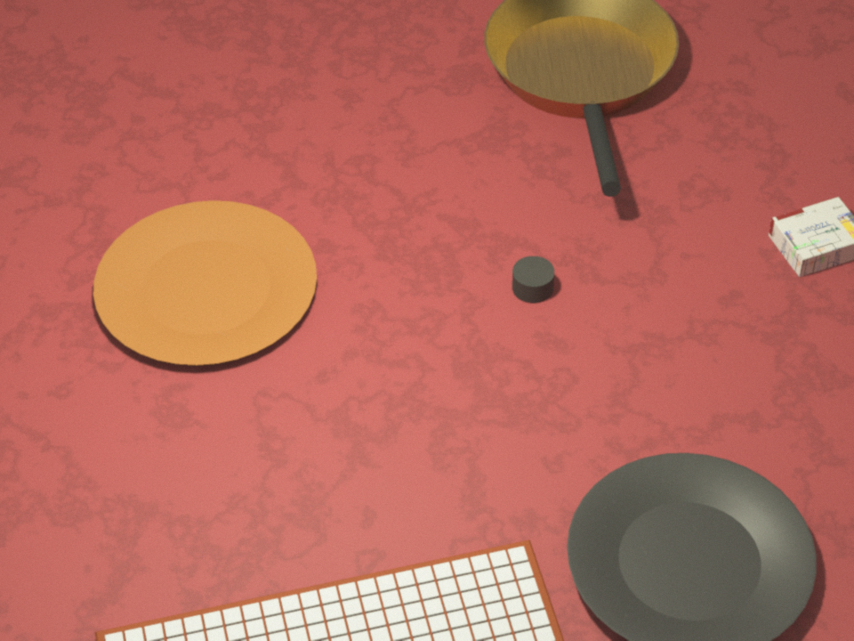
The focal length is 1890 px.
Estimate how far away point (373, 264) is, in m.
2.147
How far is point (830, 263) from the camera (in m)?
2.129
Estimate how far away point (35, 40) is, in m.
2.415
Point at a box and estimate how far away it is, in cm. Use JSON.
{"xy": [815, 236], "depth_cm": 212.7}
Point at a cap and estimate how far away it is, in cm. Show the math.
Pixel: (533, 279)
Edge pixels: (533, 255), (533, 303)
Apparent span = 303 - 255 = 48 px
True span ~ 5.4 cm
Depth = focal length * true span / apparent span = 1890 * 5.4 / 48 = 212.6 cm
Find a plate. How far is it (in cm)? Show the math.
Pixel: (691, 551)
Edge pixels: (567, 546), (814, 546)
Apparent span = 814 - 567 = 247 px
True span ~ 24.3 cm
Depth = focal length * true span / apparent span = 1890 * 24.3 / 247 = 185.9 cm
